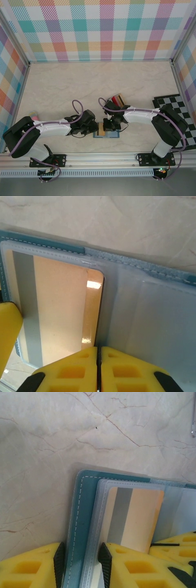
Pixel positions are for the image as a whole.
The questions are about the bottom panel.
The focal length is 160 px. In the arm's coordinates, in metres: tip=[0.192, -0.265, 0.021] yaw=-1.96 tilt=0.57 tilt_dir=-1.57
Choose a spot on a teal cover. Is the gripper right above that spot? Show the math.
Teal cover: at (85, 498)
Spot straight below the gripper: (82, 551)
Error right in the picture ≈ 0.002 m
Error up in the picture ≈ 0.031 m
Picture right, in the arm's axes = (cos(yaw), sin(yaw)) = (cos(-1.96), sin(-1.96)) = (-0.379, -0.925)
Picture up, in the arm's axes = (-sin(yaw), cos(yaw)) = (0.925, -0.379)
Move = error right · picture right + error up · picture up = 0.002 · (-0.379, -0.925) + 0.031 · (0.925, -0.379) = (0.028, -0.014) m
Target = tip + move = (0.192, -0.265) + (0.028, -0.014) = (0.220, -0.279) m
Distance to move = √(0.028² + (-0.014)²) = 0.031 m
Lined up (within 0.02 m)? 0.031 ≥ 0.02, so no
